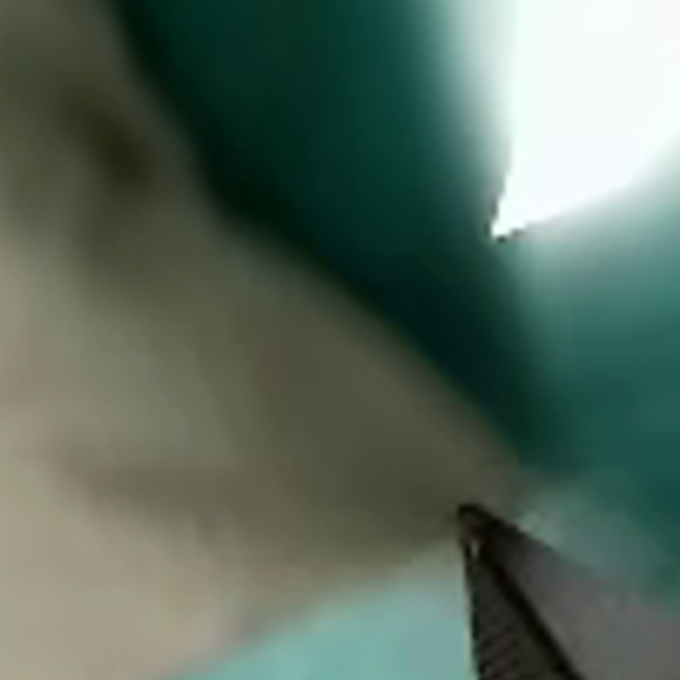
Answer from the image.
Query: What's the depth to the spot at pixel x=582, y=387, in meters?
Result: 0.136 m
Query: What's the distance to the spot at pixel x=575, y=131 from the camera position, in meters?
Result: 0.130 m
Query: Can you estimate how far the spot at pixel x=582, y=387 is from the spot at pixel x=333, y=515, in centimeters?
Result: 2.9 cm
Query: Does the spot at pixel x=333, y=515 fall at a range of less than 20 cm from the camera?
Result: yes
